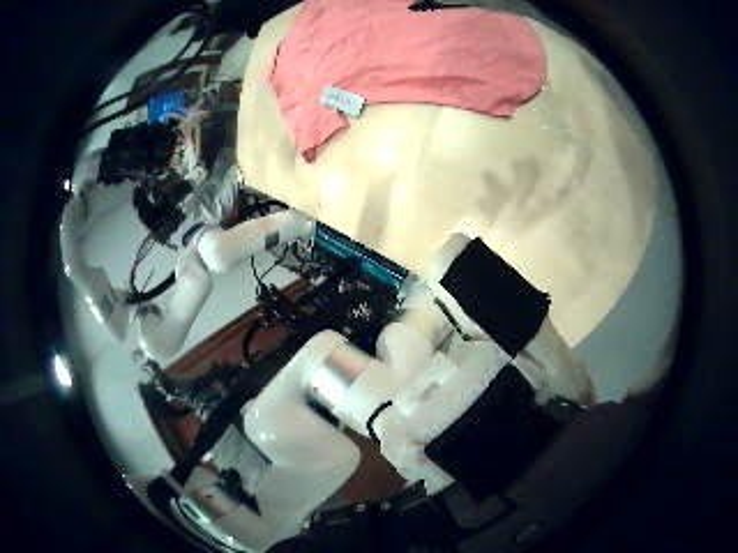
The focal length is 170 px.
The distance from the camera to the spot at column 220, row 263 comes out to 32.8 centimeters.
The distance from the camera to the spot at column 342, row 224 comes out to 40.5 centimeters.
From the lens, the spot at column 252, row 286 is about 171.4 centimeters away.
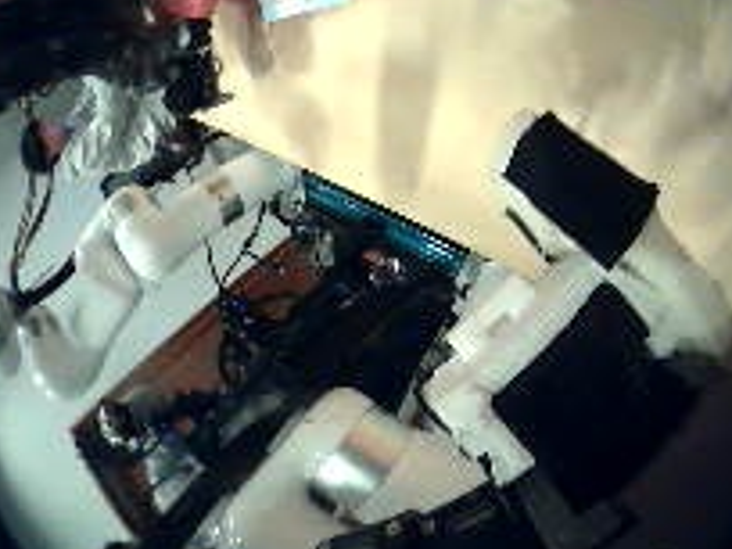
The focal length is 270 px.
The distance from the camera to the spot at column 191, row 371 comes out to 142.9 centimeters.
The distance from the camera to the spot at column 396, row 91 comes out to 21.6 centimeters.
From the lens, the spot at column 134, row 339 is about 138.8 centimeters away.
